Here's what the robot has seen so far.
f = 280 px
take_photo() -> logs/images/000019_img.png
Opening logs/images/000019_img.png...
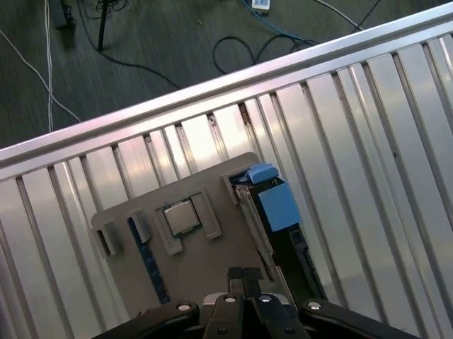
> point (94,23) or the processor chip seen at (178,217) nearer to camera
the processor chip seen at (178,217)
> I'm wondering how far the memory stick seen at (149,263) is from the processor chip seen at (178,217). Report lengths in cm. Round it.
approx. 6 cm
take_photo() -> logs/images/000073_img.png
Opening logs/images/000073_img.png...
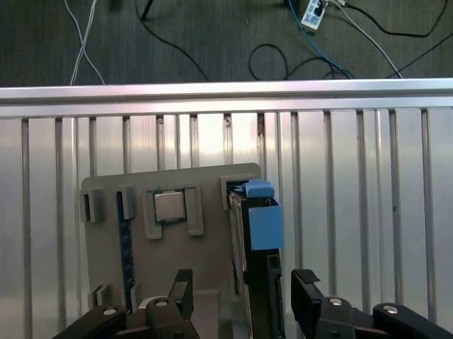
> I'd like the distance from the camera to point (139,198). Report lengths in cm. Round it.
approx. 32 cm
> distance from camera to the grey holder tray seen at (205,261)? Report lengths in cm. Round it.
approx. 32 cm
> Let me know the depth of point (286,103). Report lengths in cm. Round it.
approx. 34 cm
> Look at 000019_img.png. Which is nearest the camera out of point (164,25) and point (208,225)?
point (208,225)
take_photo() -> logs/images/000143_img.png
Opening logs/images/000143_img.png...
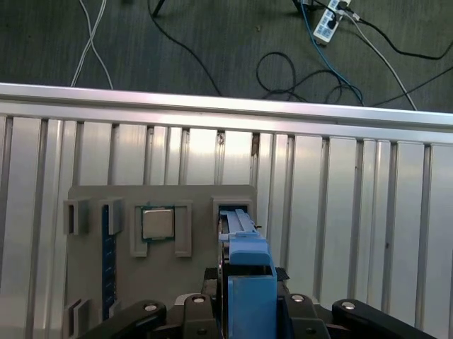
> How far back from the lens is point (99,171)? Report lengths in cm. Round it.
approx. 32 cm
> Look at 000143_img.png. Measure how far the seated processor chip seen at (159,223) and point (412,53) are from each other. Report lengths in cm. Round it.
approx. 137 cm
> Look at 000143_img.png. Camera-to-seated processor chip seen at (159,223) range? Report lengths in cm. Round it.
approx. 30 cm
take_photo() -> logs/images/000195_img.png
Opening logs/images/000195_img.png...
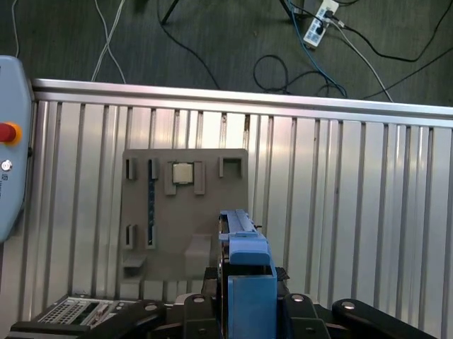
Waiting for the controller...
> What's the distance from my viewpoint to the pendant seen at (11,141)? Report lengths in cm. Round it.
approx. 43 cm
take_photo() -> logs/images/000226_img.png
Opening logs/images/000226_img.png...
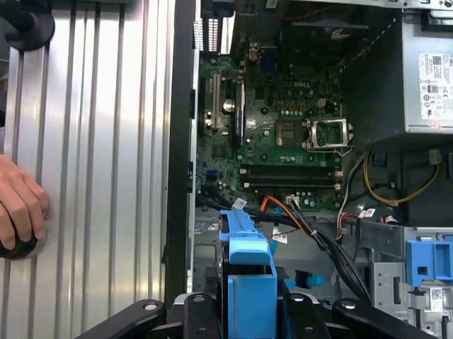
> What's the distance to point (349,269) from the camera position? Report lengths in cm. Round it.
approx. 36 cm
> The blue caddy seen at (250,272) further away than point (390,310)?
nope
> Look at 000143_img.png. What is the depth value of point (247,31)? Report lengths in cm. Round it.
approx. 117 cm
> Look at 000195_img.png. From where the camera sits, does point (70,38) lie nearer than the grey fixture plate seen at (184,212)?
nope
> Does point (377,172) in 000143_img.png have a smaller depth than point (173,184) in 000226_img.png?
nope
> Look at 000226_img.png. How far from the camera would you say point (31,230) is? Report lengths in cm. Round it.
approx. 40 cm
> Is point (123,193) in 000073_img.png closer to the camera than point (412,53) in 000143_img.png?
yep
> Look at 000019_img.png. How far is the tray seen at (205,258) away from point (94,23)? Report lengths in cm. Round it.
approx. 124 cm
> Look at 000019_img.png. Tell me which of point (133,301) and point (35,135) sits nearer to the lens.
point (133,301)
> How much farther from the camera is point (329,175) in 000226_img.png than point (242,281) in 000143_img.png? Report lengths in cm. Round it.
32 cm
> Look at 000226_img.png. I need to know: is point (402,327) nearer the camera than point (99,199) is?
yep
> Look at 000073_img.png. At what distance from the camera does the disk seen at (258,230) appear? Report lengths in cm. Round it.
approx. 17 cm
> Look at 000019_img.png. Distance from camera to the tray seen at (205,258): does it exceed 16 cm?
yep
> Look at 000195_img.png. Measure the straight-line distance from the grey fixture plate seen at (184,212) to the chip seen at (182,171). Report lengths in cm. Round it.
approx. 7 cm
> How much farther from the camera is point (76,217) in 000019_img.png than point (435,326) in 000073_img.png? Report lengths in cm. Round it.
24 cm
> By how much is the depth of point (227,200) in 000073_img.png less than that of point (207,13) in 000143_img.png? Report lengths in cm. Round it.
85 cm
